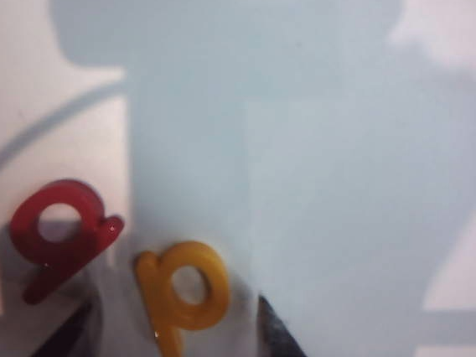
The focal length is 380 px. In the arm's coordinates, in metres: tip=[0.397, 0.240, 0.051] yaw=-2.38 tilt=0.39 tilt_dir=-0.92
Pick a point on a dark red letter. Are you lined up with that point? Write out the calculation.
Dark red letter: pixel (60, 235)
Going straight down, the gripper lands at: (178, 287)
Error right in the picture ≈ -0.031 m
Error up in the picture ≈ 0.014 m
Picture right, in the arm's axes = (cos(yaw), sin(yaw)) = (cos(-2.38), sin(-2.38)) = (-0.724, -0.690)
Picture up, in the arm's axes = (-sin(yaw), cos(yaw)) = (0.690, -0.724)
Move = error right · picture right + error up · picture up = -0.031 · (-0.724, -0.690) + 0.014 · (0.690, -0.724) = (0.032, 0.011) m
New position = tip + move = (0.397, 0.240) + (0.032, 0.011) = (0.429, 0.251) m
Distance to move = √(0.032² + 0.011²) = 0.034 m
Lined up (within 0.02 m)? 0.034 ≥ 0.02, so no
